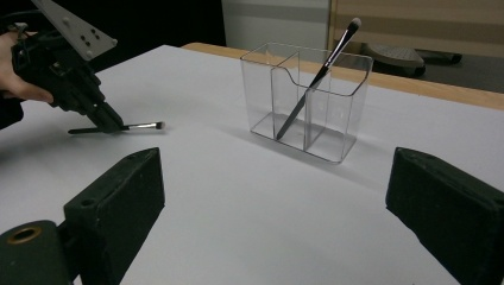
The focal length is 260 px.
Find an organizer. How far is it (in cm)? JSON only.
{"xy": [281, 67], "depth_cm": 25.6}
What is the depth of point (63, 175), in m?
0.313
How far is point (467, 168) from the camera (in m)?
0.262
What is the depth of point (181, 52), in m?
0.633
